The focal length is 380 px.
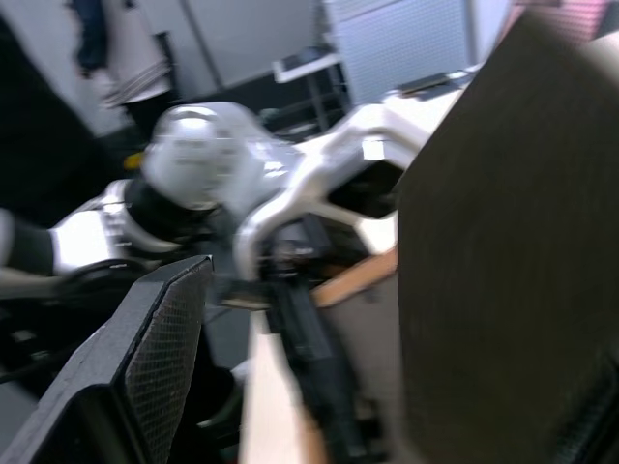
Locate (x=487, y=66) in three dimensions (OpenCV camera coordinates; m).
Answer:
(0.036, -0.032, 0.074)

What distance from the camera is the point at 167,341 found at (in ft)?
0.24

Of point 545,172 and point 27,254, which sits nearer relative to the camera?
point 545,172

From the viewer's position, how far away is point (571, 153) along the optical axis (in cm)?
7.2

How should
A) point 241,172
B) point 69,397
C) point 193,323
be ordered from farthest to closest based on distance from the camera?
point 241,172 > point 193,323 > point 69,397

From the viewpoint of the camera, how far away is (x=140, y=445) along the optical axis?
6.2cm

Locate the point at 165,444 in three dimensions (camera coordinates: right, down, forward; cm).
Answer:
(-2.6, 4.0, 7.0)

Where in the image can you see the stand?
(503, 243)

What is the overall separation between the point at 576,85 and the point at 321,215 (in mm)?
123

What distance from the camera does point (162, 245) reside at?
0.28 m

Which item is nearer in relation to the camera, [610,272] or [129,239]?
[610,272]

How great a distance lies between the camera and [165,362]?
0.07 m

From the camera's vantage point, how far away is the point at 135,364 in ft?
0.21

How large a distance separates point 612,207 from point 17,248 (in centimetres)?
30.2

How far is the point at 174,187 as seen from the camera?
0.807ft

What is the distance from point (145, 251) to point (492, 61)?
0.26 m

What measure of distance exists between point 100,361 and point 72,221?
0.889 ft

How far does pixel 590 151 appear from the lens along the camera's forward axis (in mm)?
71
